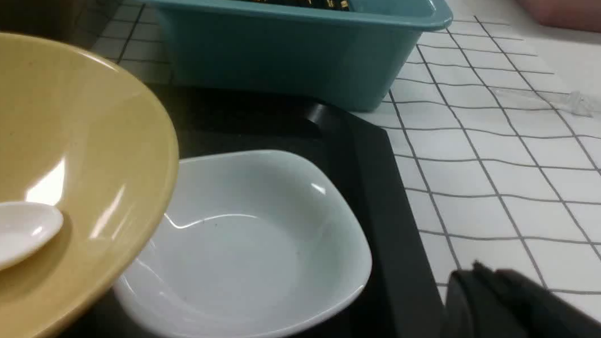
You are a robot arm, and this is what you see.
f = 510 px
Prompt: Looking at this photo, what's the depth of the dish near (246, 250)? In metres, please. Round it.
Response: Approximately 0.29m

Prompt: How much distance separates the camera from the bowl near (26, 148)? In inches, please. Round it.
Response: Approximately 11in

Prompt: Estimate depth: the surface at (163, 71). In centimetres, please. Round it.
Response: Approximately 47cm

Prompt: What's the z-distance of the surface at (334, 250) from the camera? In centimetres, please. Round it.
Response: Approximately 28cm

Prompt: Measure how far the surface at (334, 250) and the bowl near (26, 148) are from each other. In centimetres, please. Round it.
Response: Approximately 18cm

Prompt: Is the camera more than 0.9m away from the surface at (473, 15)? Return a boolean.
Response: False

